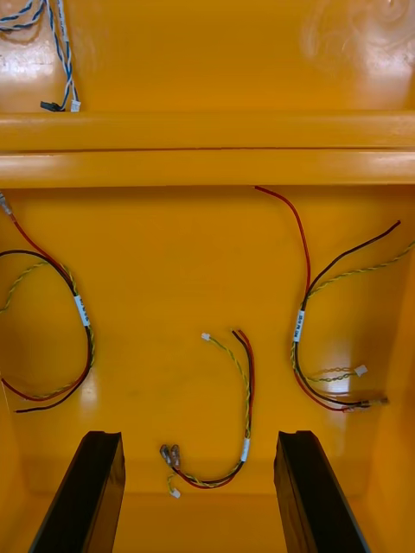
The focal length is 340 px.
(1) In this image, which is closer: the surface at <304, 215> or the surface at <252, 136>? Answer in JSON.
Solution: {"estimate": "surface at <252, 136>"}
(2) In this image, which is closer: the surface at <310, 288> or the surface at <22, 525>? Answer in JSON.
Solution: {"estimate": "surface at <310, 288>"}
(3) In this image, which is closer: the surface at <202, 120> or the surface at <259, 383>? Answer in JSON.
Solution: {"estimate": "surface at <202, 120>"}
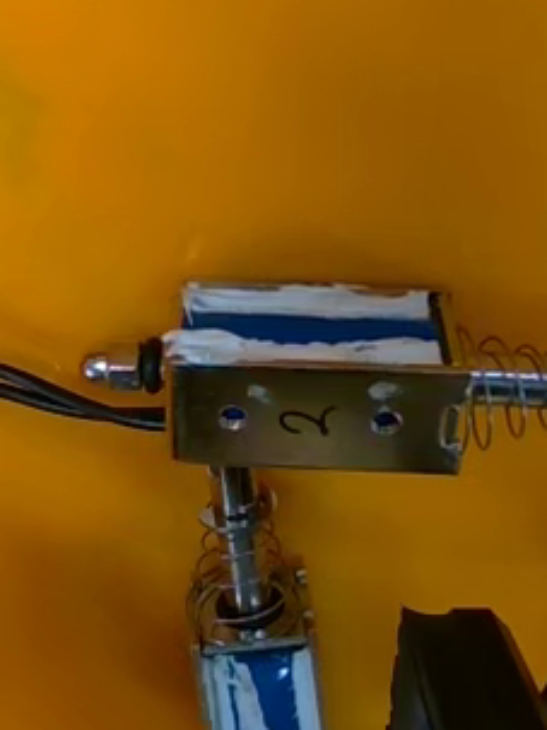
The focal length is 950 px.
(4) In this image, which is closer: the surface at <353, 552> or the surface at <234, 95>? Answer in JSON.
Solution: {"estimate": "surface at <234, 95>"}
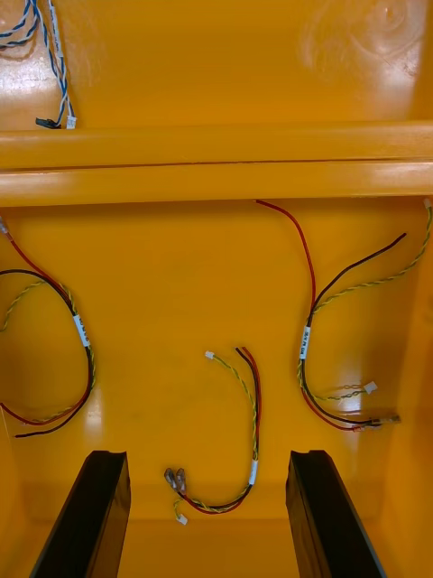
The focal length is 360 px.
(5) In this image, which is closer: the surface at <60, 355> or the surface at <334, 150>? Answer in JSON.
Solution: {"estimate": "surface at <334, 150>"}
